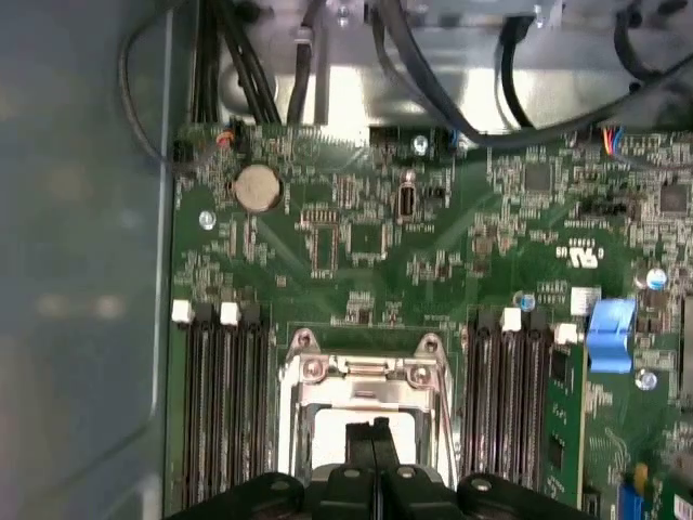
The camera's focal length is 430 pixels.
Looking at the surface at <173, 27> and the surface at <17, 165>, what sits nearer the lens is the surface at <17, 165>.
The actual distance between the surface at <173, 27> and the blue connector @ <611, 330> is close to 23.3 cm.
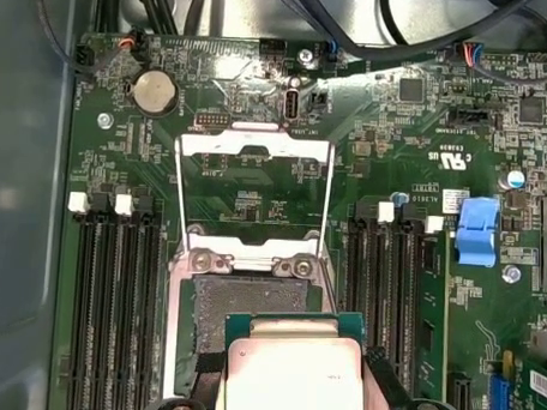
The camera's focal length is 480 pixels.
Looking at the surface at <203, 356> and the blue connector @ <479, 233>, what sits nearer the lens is the surface at <203, 356>.
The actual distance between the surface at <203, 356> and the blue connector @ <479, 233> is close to 14.1 cm.
